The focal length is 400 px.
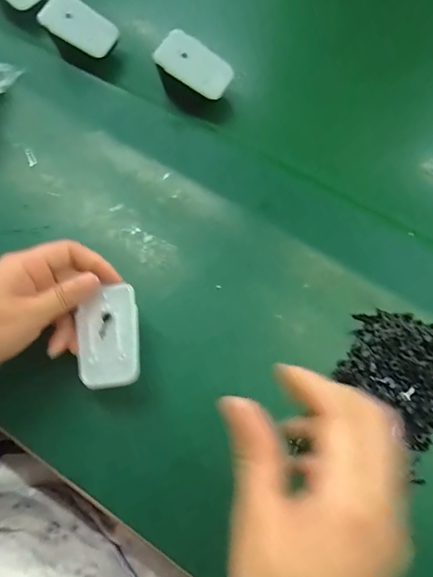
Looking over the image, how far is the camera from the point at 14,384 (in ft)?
1.030

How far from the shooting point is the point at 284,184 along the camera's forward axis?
1.169 ft

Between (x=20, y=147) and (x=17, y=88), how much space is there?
63 millimetres

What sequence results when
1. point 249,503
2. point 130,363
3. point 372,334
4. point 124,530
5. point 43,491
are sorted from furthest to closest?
1. point 43,491
2. point 124,530
3. point 372,334
4. point 130,363
5. point 249,503

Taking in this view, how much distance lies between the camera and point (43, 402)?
332mm

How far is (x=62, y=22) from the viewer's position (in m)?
0.355

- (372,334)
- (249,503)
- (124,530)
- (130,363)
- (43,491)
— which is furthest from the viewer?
(43,491)

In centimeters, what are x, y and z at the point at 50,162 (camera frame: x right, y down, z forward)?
(-15.2, -11.6, 36.3)

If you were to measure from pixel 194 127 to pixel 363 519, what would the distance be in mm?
327

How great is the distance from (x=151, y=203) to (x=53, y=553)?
0.286 meters

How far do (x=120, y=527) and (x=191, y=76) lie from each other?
15.44 inches

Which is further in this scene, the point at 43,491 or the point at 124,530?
the point at 43,491

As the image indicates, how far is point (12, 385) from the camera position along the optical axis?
31.3cm

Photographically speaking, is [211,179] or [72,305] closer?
[72,305]

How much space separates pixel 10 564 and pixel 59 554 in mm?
38

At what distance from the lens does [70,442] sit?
0.351 meters

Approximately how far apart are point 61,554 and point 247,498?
0.707ft

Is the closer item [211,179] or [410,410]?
[410,410]

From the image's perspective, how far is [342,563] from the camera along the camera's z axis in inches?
6.12

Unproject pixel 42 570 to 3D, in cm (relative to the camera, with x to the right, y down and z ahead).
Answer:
(-12.5, 20.2, 28.3)

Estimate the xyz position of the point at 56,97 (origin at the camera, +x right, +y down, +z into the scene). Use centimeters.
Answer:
(-15.3, -18.3, 37.9)

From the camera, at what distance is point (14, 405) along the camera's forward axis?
1.052ft

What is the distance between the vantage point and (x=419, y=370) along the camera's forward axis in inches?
11.19
